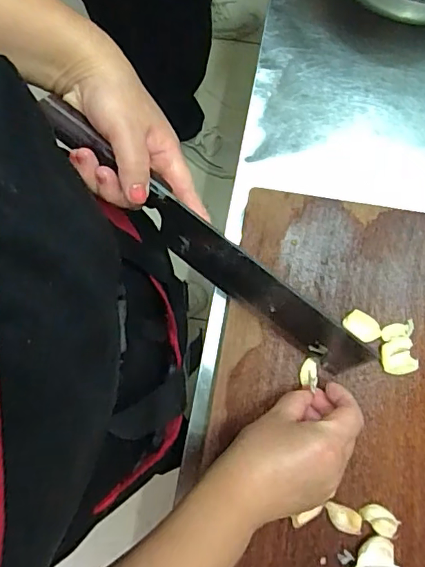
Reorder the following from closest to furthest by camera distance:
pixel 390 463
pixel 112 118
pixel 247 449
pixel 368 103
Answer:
pixel 112 118, pixel 247 449, pixel 390 463, pixel 368 103

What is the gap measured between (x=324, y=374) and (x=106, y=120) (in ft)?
0.965

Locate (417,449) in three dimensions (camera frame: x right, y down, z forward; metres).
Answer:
(0.186, 0.144, 0.447)

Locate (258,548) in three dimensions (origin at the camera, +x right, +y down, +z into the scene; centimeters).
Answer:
(4.3, 21.5, 45.5)

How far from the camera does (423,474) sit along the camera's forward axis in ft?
1.459

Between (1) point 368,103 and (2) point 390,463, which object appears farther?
(1) point 368,103

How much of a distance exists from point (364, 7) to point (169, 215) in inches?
13.61

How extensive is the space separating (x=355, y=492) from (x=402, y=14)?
47.9 cm

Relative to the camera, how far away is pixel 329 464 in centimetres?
37.4

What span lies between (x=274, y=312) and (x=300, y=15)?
1.160 feet

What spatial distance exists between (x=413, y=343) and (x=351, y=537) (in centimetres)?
17.0

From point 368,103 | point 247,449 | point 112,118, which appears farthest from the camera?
point 368,103

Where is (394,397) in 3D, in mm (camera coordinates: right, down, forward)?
(169, 100, 450)

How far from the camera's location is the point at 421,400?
17.59 inches

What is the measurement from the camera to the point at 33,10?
0.328 metres

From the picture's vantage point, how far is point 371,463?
0.450 meters

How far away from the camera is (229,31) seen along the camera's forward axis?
1264mm

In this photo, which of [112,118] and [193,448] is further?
[193,448]

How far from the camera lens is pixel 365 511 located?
44.4cm

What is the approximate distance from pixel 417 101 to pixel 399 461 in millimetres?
364

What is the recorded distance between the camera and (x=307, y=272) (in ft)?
1.531

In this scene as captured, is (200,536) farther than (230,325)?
No

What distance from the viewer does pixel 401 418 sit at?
1.475 feet
